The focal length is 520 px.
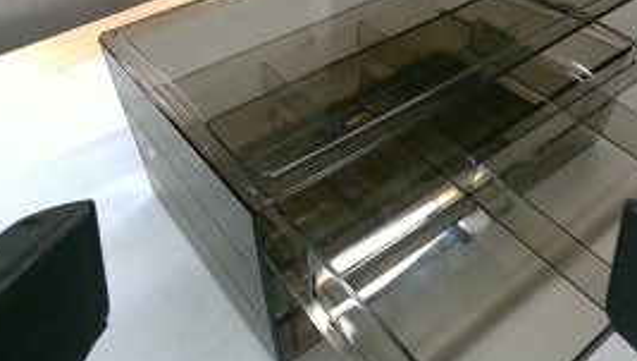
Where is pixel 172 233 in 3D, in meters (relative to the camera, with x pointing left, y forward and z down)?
(0.078, 0.279, 0.028)

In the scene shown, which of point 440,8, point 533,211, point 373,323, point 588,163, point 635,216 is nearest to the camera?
point 635,216

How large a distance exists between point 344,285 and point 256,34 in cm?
17.7

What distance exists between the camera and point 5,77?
15.99 inches

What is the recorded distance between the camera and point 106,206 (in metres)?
0.294

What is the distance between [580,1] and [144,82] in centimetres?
22.1

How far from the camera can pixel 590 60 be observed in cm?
28.5

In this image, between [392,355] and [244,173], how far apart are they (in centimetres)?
7.0

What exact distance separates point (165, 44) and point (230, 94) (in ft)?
0.158

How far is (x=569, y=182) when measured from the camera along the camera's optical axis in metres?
0.297

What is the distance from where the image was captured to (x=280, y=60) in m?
0.295

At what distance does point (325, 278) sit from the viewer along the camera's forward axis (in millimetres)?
147

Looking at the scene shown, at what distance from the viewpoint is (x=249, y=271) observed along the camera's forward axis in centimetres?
18.5

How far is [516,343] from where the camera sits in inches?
9.01

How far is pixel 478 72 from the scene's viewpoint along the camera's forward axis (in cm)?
19.7

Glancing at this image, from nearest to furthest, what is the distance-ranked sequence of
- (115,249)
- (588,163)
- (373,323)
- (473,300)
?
(373,323) < (473,300) < (115,249) < (588,163)

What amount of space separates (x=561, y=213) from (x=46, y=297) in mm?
270

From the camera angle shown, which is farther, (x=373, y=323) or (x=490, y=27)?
(x=490, y=27)

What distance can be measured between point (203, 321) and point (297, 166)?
11.4cm

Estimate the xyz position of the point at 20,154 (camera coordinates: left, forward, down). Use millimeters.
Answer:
(190, 327, -17)

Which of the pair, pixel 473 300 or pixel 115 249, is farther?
pixel 115 249

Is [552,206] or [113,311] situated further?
[552,206]

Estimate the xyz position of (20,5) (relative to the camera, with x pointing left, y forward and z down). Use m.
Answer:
(1.134, 1.947, -0.663)
